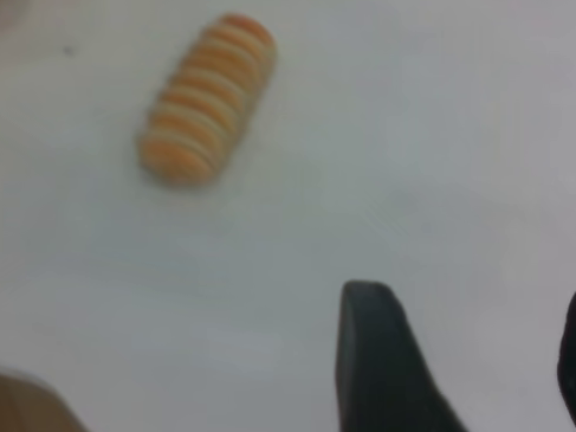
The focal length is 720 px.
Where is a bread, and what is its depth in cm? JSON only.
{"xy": [207, 100], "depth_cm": 48.9}
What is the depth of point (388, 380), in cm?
9.2
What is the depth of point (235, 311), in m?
0.454
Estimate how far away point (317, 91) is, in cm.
55.0
